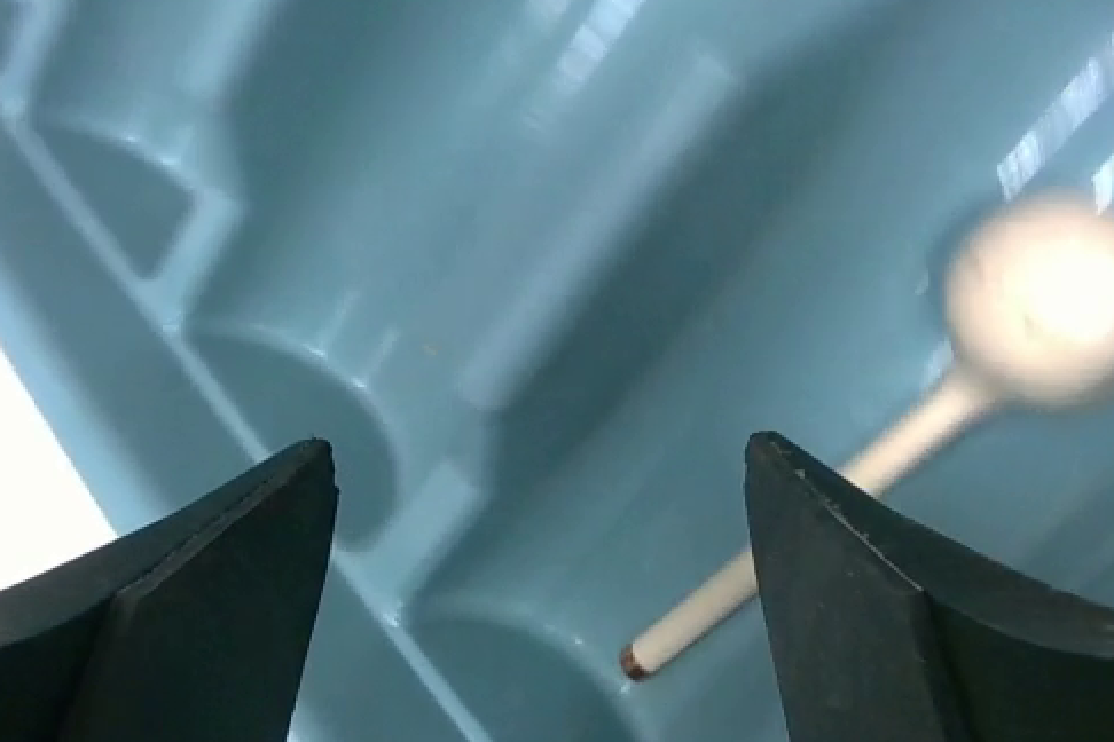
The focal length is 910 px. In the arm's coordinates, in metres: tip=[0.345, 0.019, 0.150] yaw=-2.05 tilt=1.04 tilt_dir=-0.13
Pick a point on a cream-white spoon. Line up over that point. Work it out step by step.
Cream-white spoon: pixel (911, 436)
Where the gripper would land: (757, 434)
Offset right in the image ~ 0.040 m
Offset up in the image ~ -0.001 m
Image right, in the arm's axes = (cos(yaw), sin(yaw)) = (cos(-2.05), sin(-2.05)) = (-0.461, -0.887)
Image up, in the arm's axes = (-sin(yaw), cos(yaw)) = (0.887, -0.461)
Move = offset right * image right + offset up * image up = 0.040 * (-0.461, -0.887) + (-0.001) * (0.887, -0.461) = (-0.019, -0.035) m
New position = tip + move = (0.345, 0.019) + (-0.019, -0.035) = (0.326, -0.016) m
Distance to move = sqrt((-0.019)**2 + (-0.035)**2) = 0.040 m
Lined up before moving (within 0.02 m)? 0.040 >= 0.02, so no
